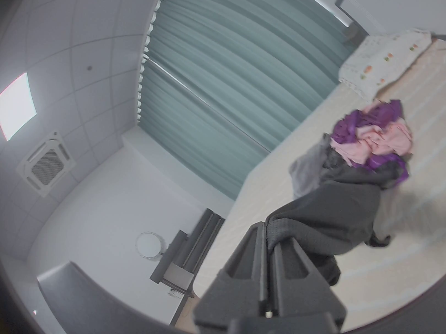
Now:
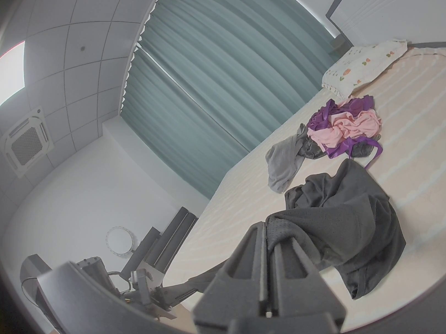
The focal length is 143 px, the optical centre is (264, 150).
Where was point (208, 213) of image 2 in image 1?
[234, 218]
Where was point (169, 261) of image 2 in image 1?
[197, 261]
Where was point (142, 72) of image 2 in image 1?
[154, 82]
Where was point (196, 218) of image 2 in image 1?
[221, 218]
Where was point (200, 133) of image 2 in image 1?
[218, 136]
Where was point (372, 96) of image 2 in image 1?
[399, 100]
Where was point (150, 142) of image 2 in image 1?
[170, 148]
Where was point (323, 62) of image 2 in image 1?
[337, 53]
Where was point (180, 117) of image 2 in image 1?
[196, 123]
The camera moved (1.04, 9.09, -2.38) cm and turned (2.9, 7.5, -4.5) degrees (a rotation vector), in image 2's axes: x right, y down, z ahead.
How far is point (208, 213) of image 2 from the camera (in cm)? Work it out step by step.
In image 1: (234, 218)
Lens distortion: too large to triangulate
Estimated depth ≈ 109.9 cm
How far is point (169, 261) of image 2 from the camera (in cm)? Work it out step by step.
In image 1: (197, 261)
Lens distortion: too large to triangulate
Estimated depth ≈ 164.5 cm
